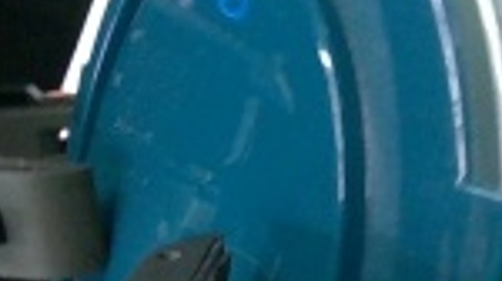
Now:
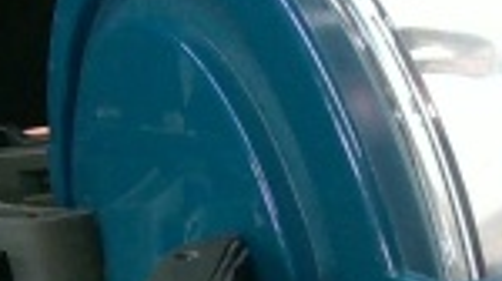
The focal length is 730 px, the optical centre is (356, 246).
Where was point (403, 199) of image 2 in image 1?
moved
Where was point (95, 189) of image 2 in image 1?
moved
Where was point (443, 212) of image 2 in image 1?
moved
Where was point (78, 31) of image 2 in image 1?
moved
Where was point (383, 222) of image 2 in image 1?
moved
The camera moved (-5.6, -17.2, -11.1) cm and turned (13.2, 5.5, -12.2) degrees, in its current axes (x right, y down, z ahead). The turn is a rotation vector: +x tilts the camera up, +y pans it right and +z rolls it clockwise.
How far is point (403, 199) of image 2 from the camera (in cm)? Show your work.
In image 1: it moved, so can't triangulate
Estimated depth ≈ 7.8 cm
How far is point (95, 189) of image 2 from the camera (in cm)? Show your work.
In image 1: it moved, so can't triangulate
Estimated depth ≈ 16.8 cm
